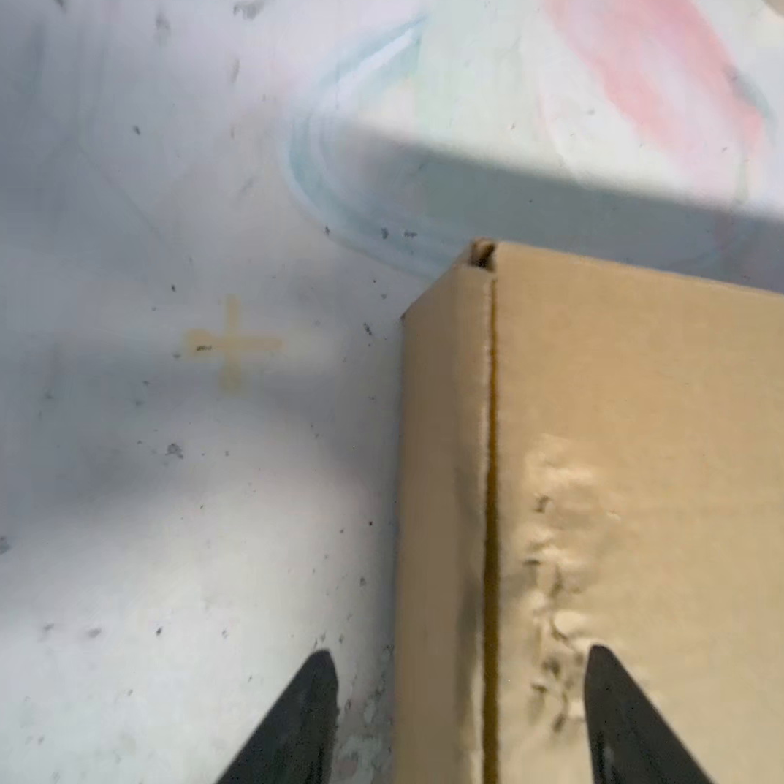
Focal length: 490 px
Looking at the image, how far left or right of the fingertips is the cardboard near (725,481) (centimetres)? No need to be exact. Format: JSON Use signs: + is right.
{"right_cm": 8}
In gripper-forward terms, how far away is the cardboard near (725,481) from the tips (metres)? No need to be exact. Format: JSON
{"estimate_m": 0.05}
